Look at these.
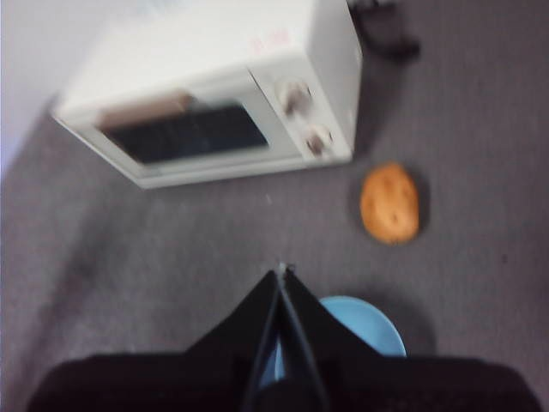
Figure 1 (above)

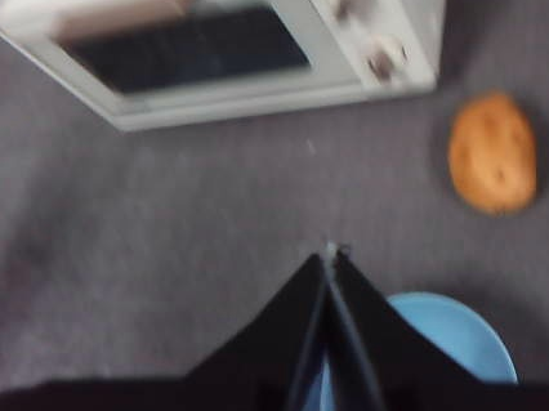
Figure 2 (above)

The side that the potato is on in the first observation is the right.
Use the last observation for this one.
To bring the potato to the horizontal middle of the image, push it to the left.
